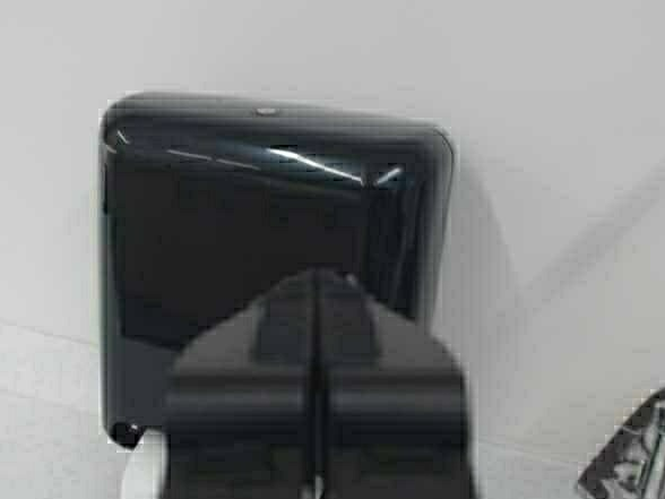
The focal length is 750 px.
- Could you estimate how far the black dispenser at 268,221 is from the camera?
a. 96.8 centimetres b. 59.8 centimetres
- b. 59.8 centimetres
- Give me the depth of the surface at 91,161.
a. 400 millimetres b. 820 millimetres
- b. 820 millimetres
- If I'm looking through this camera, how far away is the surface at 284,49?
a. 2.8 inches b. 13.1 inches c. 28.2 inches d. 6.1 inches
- c. 28.2 inches
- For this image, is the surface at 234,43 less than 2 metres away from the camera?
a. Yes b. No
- a. Yes
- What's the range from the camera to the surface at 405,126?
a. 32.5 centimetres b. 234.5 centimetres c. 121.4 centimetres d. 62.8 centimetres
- d. 62.8 centimetres
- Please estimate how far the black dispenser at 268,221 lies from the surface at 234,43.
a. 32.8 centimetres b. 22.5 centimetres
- b. 22.5 centimetres
